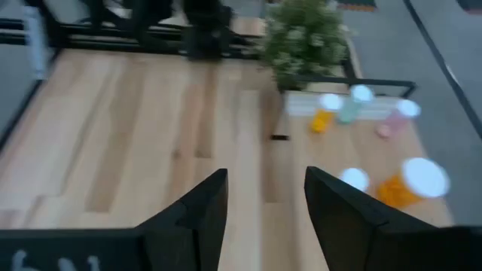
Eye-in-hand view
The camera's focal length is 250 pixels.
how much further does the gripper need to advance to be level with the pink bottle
around 21.5cm
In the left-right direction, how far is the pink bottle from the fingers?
20.3cm to the right
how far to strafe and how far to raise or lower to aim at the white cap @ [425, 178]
18.4cm to the right, 7.6cm down
